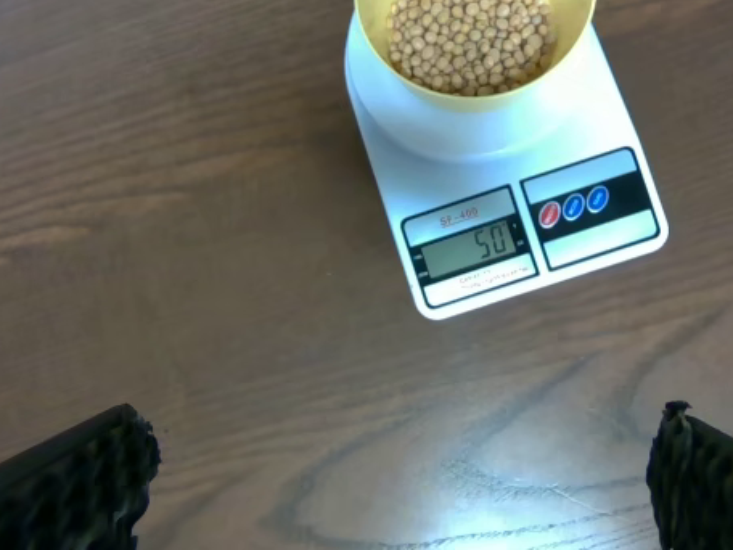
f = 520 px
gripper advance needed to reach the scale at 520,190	8.6 inches
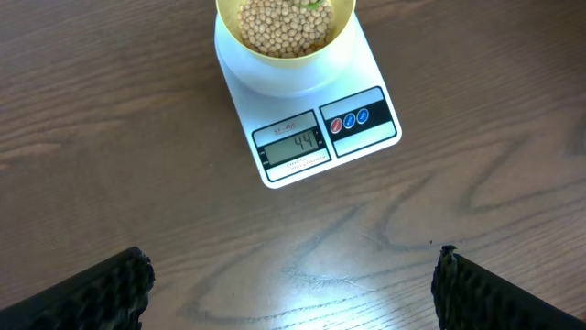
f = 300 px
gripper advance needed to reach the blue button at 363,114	8.9 inches
